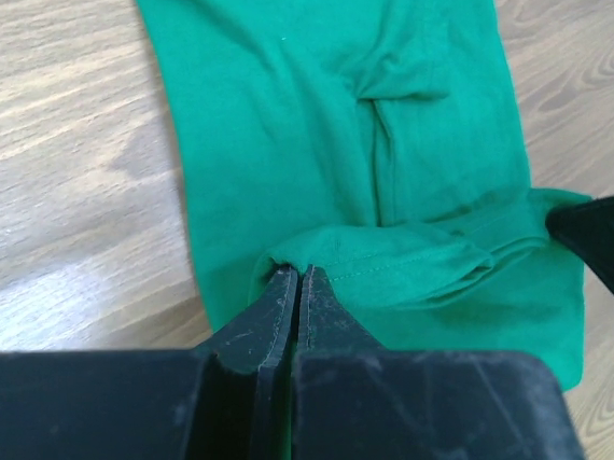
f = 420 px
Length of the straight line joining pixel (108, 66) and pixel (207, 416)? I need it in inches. 8in
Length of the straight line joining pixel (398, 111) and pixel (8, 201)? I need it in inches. 7in
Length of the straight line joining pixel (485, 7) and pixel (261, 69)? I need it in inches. 6in
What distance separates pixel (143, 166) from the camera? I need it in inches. 7in
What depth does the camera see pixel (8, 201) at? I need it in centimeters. 17cm
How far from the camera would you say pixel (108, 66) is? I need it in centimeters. 19cm
